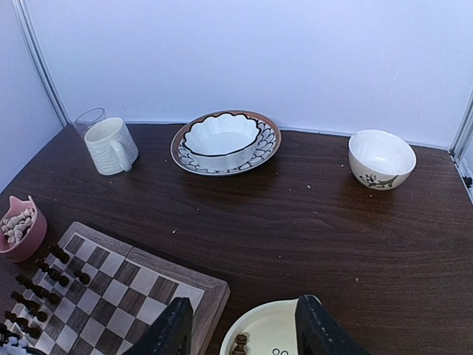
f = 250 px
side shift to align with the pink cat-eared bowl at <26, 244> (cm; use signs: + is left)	+38.1
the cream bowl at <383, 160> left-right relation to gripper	right
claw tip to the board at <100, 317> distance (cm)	25.4
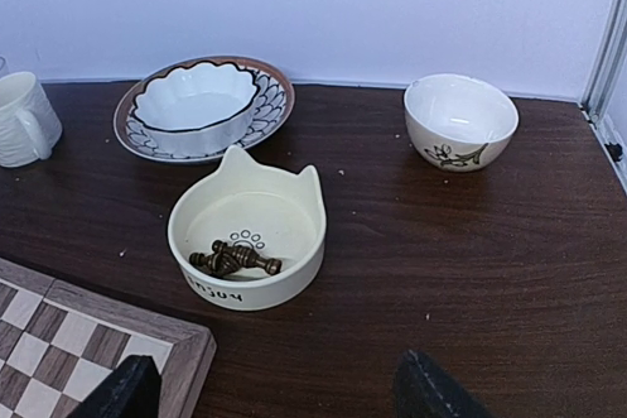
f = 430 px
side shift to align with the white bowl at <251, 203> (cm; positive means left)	+1.9
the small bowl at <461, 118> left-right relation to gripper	right
